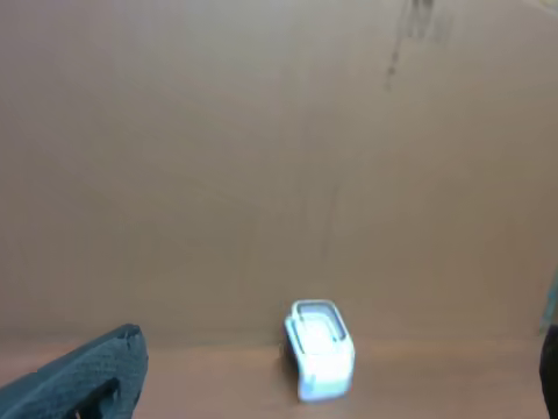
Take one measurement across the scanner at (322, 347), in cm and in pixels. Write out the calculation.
Actual span ≈ 10.5 cm
Edges: (292, 354), (353, 341)
Apparent span = √((353 − 292)² + (354 − 341)²) = 62 px
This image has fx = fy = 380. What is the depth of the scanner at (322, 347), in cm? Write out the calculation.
Distance = focal length × actual span ÷ apparent span = 380 × 10.5 ÷ 62 = 64.4 cm
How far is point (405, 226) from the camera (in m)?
0.777
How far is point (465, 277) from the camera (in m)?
0.877
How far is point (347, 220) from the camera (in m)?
0.724
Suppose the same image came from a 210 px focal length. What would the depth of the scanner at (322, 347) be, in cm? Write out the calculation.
Distance = focal length × actual span ÷ apparent span = 210 × 10.5 ÷ 62 = 35.6 cm
